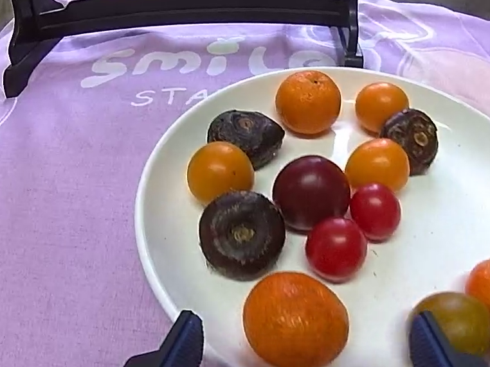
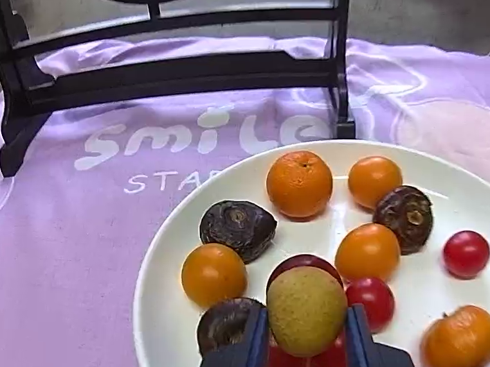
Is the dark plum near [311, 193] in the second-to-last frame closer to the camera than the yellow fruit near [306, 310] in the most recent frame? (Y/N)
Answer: N
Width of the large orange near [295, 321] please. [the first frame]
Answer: around 4.4 cm
